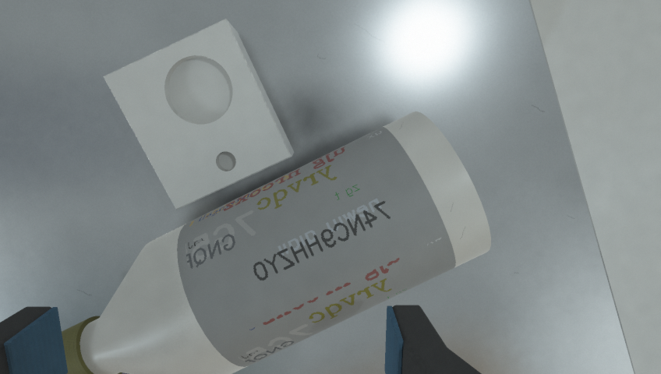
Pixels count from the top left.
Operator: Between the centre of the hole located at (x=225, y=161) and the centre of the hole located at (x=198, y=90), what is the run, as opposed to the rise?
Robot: About 3.2 cm
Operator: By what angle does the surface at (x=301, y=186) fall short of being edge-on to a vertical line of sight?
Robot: About 30 deg
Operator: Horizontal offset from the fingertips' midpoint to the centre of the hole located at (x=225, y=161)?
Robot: About 4.8 cm
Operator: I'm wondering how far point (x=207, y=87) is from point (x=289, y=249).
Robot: About 8.3 cm
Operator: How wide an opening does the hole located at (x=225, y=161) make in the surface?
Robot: About 0.9 cm
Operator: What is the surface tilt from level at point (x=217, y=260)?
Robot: About 34 deg
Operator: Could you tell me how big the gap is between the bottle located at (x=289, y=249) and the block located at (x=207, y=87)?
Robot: About 0.6 cm
